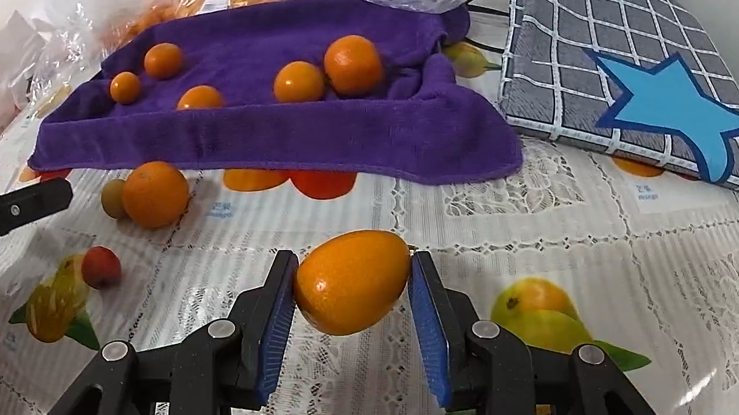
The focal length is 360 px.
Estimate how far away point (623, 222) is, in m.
0.150
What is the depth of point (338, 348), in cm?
13.0
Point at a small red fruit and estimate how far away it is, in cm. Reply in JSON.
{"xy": [100, 263], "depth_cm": 15.0}
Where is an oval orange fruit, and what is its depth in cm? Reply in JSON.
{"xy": [354, 70], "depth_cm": 22.9}
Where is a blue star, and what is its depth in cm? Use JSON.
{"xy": [647, 107], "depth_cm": 18.4}
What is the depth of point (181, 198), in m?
0.185
